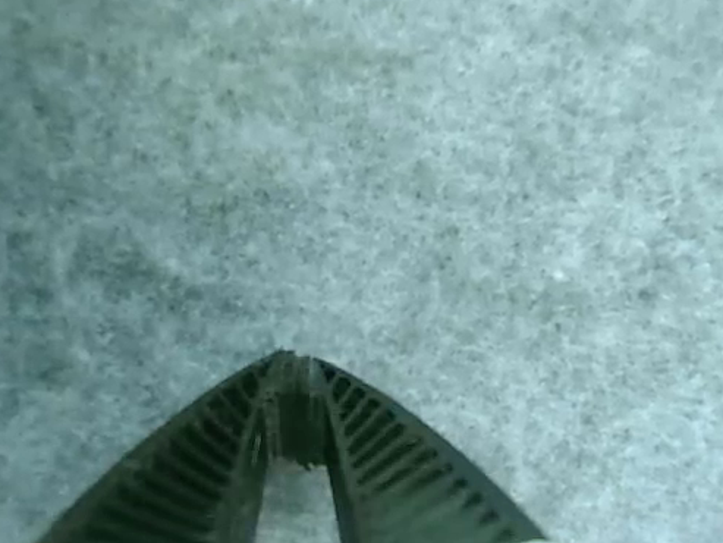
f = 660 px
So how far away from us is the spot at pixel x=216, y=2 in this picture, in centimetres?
about 12.5 centimetres
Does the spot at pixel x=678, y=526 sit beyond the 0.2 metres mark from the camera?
nope
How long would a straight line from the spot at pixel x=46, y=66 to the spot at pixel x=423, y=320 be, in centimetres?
about 8.6 centimetres
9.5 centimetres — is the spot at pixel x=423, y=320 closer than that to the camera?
nope
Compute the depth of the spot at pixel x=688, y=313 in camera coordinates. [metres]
about 0.139 metres
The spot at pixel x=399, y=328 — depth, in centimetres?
about 13.0 centimetres
